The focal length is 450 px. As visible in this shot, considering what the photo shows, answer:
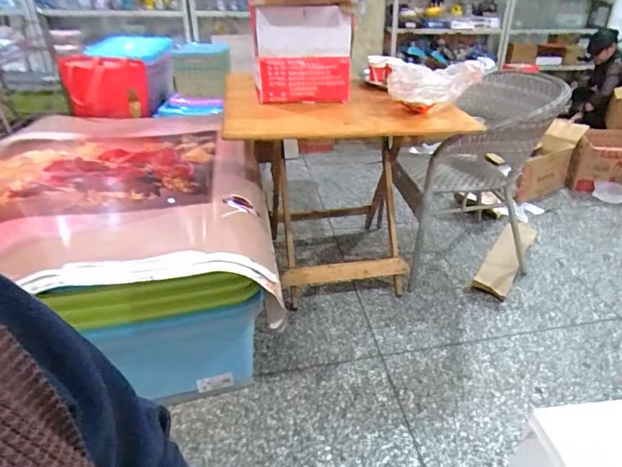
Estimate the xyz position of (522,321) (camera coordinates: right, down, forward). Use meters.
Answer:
(0.768, 0.319, 1.560)

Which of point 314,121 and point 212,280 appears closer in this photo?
point 212,280

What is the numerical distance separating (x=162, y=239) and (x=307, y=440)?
65.6 centimetres

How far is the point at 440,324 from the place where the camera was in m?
1.561

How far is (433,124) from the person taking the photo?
4.386 ft

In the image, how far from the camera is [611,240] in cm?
199.0

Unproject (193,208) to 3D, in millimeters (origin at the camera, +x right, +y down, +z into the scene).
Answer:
(-299, -65, 1175)

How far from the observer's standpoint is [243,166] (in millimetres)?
1564

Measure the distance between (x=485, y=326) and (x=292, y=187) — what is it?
4.402ft

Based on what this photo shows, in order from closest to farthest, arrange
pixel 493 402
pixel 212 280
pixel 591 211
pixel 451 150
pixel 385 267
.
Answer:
pixel 212 280 → pixel 493 402 → pixel 451 150 → pixel 385 267 → pixel 591 211

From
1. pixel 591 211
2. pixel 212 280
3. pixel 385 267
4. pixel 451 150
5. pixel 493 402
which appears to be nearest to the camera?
pixel 212 280

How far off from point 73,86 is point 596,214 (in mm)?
2466

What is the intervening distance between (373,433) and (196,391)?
0.516m

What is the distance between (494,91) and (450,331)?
1.073 meters

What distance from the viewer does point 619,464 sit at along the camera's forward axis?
1.347 ft

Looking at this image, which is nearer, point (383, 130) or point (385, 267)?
point (383, 130)

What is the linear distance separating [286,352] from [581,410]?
1122mm

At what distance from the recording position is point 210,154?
140.0cm

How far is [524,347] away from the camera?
1.447 metres

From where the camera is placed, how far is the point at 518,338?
1491 mm

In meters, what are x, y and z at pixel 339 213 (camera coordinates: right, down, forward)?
(0.139, -0.095, 2.106)

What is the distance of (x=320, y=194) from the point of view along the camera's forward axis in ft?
7.931

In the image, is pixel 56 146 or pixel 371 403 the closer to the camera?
pixel 371 403
